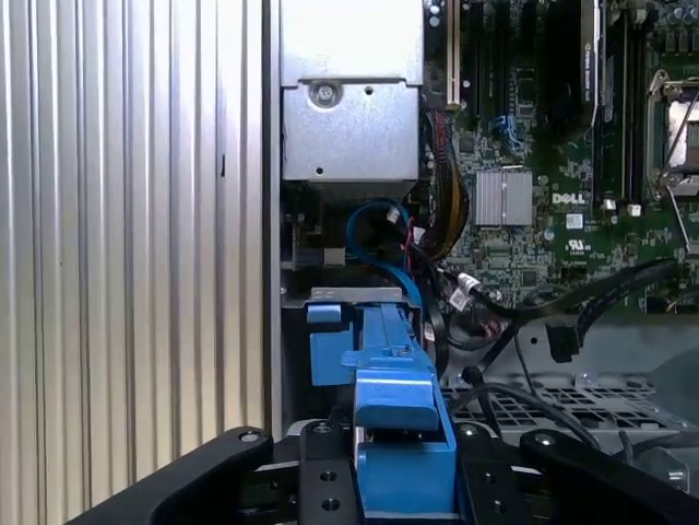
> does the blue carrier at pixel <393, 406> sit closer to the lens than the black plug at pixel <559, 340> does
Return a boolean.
True
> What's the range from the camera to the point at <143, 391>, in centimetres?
About 36.7 cm.
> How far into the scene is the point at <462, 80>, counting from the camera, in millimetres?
About 334 mm.
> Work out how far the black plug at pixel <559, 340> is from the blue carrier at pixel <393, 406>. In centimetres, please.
About 8.5 cm.
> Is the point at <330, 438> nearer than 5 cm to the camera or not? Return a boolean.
False
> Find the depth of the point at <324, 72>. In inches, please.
About 7.7 in.
